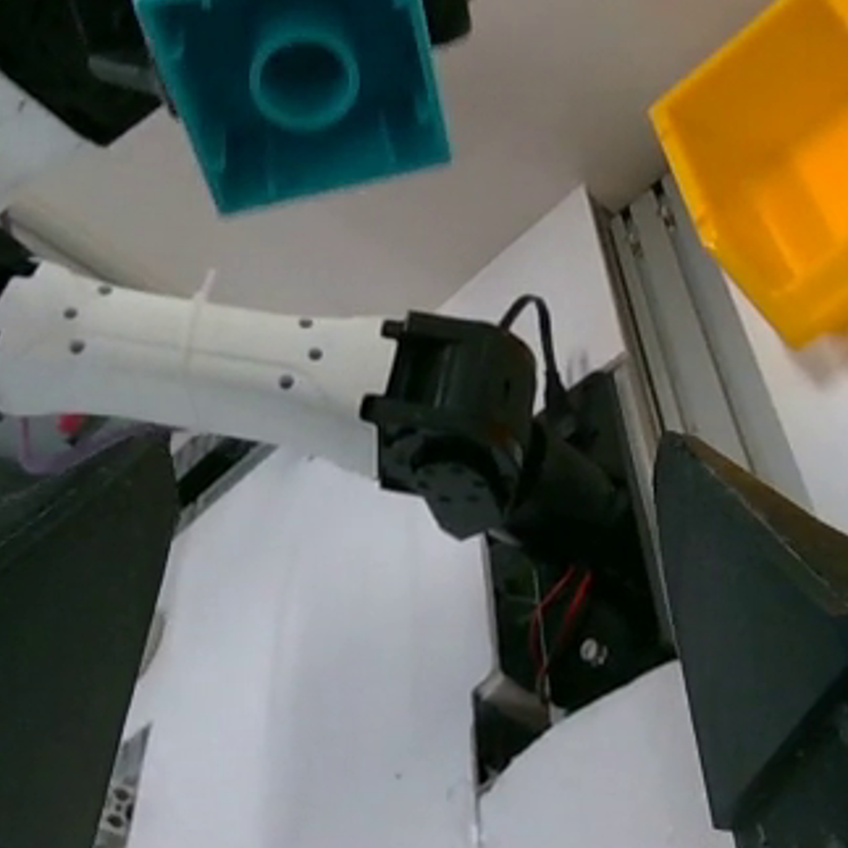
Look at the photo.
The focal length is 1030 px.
**Relative to the gripper, is the teal brick near <295, 69> on the left?**
yes

**Tell me how much farther the gripper must advance to line up with the teal brick near <295, 69>.**
2 cm

